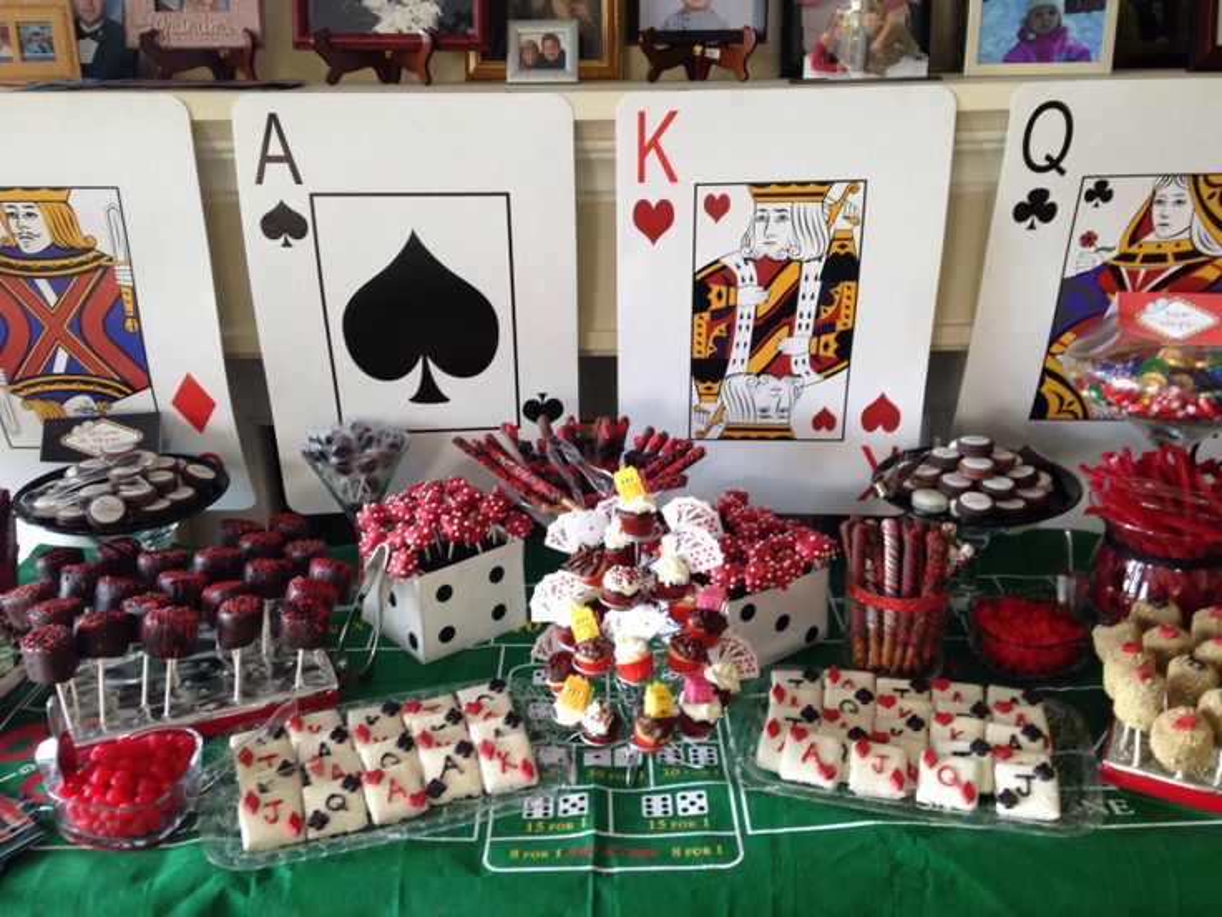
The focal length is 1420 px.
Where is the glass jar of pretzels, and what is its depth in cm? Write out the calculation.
Pixel: (897, 593)
Endpoints: (895, 675), (900, 519)
Apparent size = √((900 − 895)² + (675 − 519)²) = 156 px
Actual size ≈ 17.0 cm
Distance = focal length × actual size ÷ apparent size = 1420 × 17.0 ÷ 156 = 154.7 cm
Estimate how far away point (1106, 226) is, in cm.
172.2
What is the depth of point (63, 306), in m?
1.779
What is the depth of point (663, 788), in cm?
143.7
